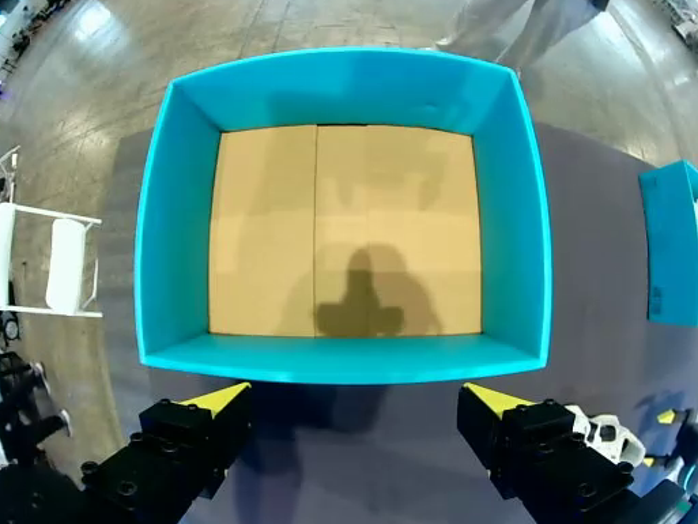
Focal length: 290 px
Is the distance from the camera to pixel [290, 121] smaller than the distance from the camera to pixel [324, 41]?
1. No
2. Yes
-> 2
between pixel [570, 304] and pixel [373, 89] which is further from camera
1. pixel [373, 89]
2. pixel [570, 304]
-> 2
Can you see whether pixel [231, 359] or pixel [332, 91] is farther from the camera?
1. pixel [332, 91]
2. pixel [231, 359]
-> 1
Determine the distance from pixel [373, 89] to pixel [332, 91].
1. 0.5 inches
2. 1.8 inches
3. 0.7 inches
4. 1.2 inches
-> 2
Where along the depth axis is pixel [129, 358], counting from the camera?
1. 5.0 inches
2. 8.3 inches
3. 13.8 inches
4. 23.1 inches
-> 3
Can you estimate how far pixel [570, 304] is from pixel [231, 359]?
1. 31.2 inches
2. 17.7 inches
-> 2
